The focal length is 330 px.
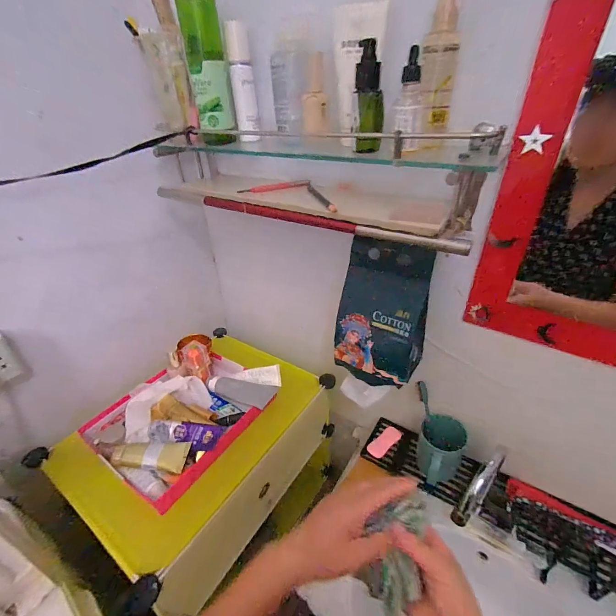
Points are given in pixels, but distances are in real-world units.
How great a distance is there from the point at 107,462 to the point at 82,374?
216 mm

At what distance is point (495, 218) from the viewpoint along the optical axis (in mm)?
444

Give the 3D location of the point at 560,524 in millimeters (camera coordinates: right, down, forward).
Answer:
(435, 373, 561)

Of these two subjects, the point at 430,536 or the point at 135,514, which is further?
the point at 135,514

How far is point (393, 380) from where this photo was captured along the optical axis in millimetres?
548

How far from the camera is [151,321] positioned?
0.78m

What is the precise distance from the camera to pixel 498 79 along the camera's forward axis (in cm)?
38.4

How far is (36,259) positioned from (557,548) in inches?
39.71

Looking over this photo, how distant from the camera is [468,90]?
0.40 meters

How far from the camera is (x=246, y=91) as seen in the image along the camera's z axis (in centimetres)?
53.4

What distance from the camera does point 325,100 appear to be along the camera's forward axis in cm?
46.1

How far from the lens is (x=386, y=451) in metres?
0.68

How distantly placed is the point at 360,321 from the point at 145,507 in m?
0.44

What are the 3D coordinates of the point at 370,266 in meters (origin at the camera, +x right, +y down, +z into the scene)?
(0.099, -0.066, 0.519)

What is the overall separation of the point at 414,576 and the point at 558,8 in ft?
1.93

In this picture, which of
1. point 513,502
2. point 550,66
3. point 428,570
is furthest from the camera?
point 513,502

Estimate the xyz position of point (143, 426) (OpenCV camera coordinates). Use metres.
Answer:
(-0.307, 0.222, 0.608)

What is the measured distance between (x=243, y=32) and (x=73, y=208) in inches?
15.90

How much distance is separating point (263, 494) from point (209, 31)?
0.77 m

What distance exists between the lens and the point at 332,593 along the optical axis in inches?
22.51

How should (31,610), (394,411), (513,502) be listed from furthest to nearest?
(394,411) > (513,502) > (31,610)

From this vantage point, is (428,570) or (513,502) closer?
(428,570)

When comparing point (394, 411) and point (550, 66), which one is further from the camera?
point (394, 411)
